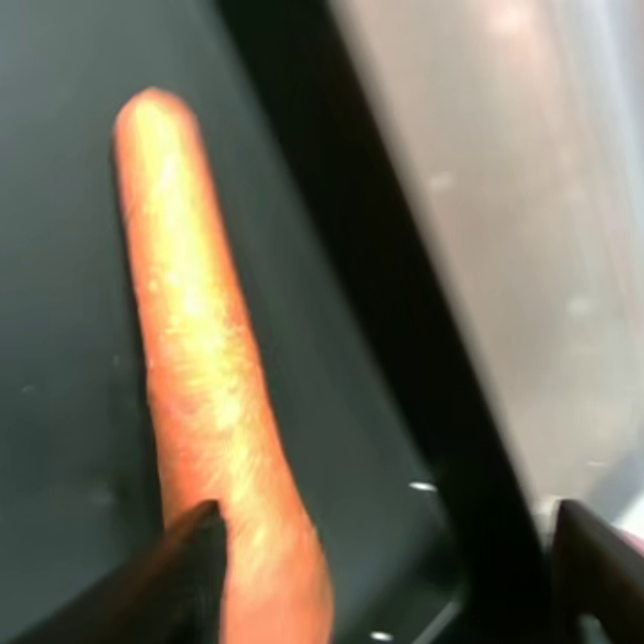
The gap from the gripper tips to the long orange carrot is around 8.2 cm.
